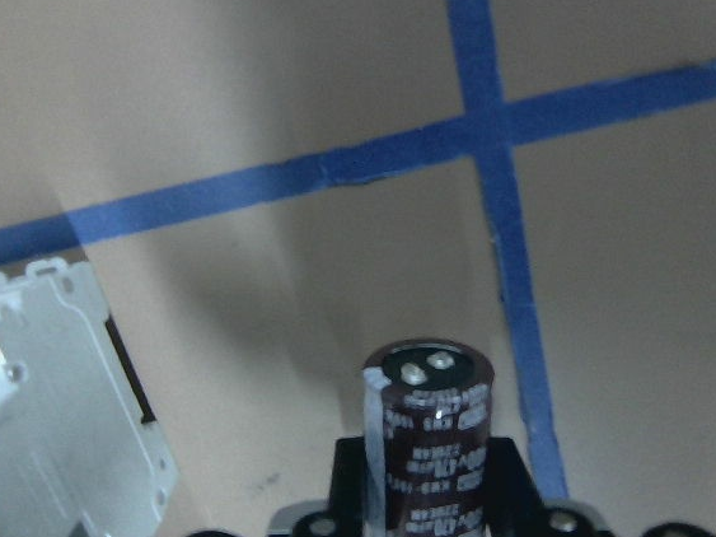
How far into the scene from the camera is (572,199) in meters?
0.15

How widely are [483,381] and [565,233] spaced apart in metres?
0.05

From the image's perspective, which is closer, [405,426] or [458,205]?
[405,426]

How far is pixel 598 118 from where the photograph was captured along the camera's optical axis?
14.4cm

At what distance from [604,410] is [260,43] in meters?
0.14

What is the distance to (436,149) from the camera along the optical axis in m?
0.15

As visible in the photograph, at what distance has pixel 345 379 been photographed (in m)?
0.17

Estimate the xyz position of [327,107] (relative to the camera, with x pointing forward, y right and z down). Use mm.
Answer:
(146, -8, -40)

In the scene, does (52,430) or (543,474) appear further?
(543,474)

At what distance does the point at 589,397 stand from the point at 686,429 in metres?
0.03

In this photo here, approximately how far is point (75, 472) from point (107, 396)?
23mm

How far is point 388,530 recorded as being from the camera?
141 mm

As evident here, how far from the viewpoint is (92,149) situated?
0.501 ft

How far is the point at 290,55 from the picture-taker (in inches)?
5.60

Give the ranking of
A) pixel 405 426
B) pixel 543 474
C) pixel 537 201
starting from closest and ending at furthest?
1. pixel 405 426
2. pixel 537 201
3. pixel 543 474

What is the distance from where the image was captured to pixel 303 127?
5.82 inches

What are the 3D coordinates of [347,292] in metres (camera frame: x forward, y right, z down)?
(0.162, -0.003, 0.006)
